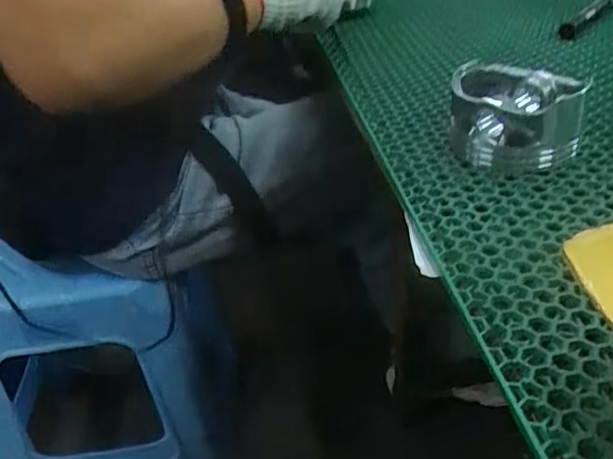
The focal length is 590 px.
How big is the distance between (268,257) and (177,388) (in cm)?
22.1

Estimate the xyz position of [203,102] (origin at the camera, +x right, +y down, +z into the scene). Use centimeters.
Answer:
(-13.6, -16.7, 77.1)

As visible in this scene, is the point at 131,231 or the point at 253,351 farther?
the point at 253,351

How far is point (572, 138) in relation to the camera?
0.380m

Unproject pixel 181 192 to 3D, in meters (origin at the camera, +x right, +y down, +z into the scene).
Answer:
(-0.136, -0.040, 0.635)

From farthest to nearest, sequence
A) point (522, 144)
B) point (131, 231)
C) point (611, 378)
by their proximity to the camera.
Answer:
point (131, 231)
point (522, 144)
point (611, 378)

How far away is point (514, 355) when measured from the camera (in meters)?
0.259

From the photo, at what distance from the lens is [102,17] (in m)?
0.473

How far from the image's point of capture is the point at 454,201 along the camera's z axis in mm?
363

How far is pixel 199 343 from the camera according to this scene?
86.2 cm

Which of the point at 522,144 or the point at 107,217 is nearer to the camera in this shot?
the point at 522,144

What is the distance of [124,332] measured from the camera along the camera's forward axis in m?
0.687

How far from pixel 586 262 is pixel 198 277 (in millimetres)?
477

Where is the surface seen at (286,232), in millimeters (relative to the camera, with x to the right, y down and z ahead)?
(-26, 4, 756)

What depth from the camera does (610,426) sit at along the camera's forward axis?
225 mm

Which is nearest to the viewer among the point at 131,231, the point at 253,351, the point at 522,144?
the point at 522,144

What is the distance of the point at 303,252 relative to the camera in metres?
0.849

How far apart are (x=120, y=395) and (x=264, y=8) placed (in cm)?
86.4

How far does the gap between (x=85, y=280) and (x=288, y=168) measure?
0.275 m

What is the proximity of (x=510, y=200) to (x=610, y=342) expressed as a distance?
120mm

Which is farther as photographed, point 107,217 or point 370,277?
point 370,277

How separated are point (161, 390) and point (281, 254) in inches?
9.76

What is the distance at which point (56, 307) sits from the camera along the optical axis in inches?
26.90
